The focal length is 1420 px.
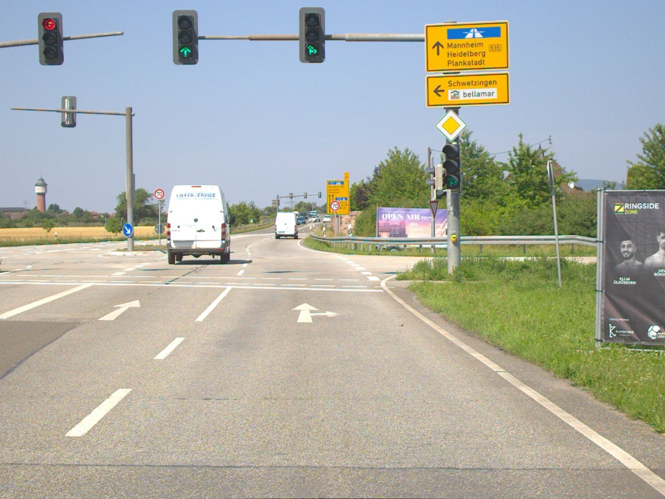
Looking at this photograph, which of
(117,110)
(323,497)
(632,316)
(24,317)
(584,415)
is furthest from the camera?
(117,110)

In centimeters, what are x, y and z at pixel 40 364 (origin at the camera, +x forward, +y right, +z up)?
(1539, -316, -124)

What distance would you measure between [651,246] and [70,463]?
9022 millimetres

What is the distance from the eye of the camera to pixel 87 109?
6261 centimetres

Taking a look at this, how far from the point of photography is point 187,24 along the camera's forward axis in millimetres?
36599

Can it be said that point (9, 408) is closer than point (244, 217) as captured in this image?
Yes

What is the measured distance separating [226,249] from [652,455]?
122 ft

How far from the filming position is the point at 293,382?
45.5 ft

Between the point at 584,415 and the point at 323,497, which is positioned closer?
the point at 323,497

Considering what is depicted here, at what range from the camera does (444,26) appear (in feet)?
118

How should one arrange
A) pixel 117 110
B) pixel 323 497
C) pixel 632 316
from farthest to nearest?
pixel 117 110 → pixel 632 316 → pixel 323 497

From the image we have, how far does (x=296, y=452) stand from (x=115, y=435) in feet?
5.11

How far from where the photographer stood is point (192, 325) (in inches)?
832

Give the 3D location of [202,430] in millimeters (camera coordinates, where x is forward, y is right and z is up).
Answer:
(10688, -978, -1349)

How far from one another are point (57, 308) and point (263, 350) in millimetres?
7727

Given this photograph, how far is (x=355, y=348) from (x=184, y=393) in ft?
16.9

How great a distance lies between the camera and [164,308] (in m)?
25.0

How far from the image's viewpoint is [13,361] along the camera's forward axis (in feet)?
51.0

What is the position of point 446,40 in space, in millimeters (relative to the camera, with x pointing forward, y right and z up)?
(35757, 2852, 5217)

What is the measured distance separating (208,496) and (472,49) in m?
28.6

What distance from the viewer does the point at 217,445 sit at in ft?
32.3

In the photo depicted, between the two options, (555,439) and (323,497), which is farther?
(555,439)

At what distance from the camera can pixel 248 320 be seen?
73.3ft
